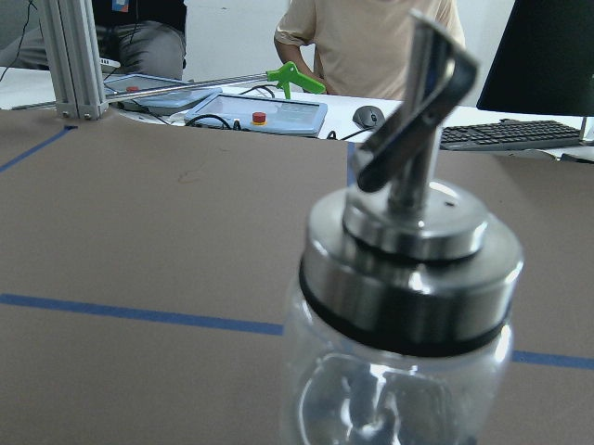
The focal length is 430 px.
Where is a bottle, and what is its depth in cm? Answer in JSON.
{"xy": [399, 340], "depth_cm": 9.0}
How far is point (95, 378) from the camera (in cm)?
25.4
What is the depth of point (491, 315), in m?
0.092
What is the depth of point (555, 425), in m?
0.247
